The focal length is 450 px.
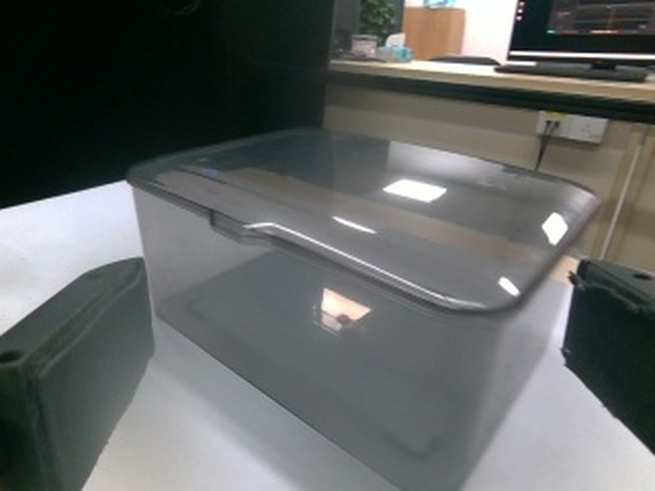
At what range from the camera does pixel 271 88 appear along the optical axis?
4.678 feet

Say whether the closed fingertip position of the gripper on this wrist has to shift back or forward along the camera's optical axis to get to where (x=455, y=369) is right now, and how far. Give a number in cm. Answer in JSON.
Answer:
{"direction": "forward", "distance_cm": 5.0}

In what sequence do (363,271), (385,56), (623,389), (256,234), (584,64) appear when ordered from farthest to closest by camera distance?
(385,56) > (584,64) > (256,234) > (363,271) > (623,389)

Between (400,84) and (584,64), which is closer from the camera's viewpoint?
(400,84)

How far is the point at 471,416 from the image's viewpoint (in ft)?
0.579

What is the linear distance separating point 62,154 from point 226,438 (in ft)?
4.080

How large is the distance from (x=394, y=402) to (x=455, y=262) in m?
0.062

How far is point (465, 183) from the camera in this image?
0.816 feet

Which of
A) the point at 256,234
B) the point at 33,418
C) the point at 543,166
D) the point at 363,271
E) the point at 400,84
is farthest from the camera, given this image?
the point at 543,166

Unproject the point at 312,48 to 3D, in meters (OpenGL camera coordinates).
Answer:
(-0.045, 0.579, -1.297)

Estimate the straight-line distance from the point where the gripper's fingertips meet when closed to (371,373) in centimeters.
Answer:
8.2

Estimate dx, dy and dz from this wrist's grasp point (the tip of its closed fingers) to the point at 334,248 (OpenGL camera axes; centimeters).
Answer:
(-0.3, 0.5, -6.1)

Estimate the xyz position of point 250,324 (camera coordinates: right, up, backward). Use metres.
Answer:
(-0.039, -0.040, -0.226)

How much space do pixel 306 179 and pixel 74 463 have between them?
196mm

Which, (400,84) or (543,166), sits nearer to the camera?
(400,84)

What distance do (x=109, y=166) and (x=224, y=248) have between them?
1298 mm

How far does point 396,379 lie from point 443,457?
0.137 ft

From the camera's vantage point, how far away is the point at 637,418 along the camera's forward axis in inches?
2.92

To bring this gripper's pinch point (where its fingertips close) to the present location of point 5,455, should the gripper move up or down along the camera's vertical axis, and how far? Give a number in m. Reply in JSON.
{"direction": "down", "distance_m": 0.021}

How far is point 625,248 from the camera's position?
1.324 m

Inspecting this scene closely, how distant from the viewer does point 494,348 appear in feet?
0.530

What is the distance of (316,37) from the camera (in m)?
1.280

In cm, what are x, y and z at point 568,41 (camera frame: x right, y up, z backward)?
(81.4, 69.0, -151.3)

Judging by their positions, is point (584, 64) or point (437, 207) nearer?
point (437, 207)

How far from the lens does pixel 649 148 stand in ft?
3.929

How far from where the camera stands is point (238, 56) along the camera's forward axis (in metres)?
1.463

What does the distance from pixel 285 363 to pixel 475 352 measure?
0.095m
